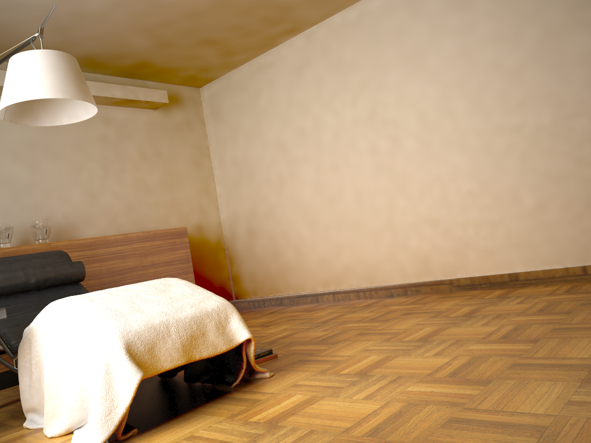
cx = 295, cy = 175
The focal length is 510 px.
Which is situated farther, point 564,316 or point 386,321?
point 386,321

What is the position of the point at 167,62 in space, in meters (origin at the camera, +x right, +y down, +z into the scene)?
(-1.23, -1.08, 4.87)

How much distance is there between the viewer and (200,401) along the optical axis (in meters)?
2.08

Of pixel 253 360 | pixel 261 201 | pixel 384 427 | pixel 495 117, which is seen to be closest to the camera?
pixel 384 427

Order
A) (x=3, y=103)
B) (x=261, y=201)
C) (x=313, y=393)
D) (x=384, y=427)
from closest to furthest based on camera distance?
(x=384, y=427)
(x=313, y=393)
(x=3, y=103)
(x=261, y=201)

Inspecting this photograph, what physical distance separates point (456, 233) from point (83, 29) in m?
3.24

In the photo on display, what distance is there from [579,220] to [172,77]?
12.8ft

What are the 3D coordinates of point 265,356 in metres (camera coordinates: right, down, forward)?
(-0.15, 0.93, 2.63)

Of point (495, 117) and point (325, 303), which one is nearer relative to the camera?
point (495, 117)

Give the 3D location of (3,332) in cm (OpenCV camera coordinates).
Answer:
(-146, 79, 255)

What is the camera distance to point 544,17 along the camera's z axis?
3.37 m

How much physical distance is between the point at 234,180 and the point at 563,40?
131 inches

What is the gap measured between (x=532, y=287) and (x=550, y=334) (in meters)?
1.35

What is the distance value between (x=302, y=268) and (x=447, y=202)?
5.22ft

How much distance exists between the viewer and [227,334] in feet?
6.97

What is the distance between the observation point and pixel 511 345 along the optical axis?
6.80 feet

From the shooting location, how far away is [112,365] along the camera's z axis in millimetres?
1789

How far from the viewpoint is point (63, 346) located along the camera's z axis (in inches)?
78.4

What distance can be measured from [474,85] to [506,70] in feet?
0.79

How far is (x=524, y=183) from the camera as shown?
137 inches

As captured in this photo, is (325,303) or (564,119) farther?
(325,303)

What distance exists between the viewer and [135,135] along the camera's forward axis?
197 inches

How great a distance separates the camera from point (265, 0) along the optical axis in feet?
13.2
